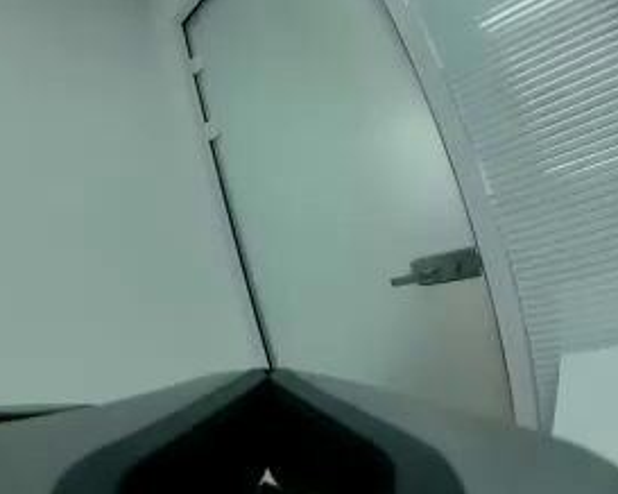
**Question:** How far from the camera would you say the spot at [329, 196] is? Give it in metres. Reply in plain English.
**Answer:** The distance between the camera and the spot at [329, 196] comes out to 0.973 metres.

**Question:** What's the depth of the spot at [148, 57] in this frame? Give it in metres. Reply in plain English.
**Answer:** The spot at [148, 57] appears at a camera distance of 1.317 metres.

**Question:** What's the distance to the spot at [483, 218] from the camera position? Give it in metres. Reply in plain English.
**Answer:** The range from the camera to the spot at [483, 218] is 0.718 metres.

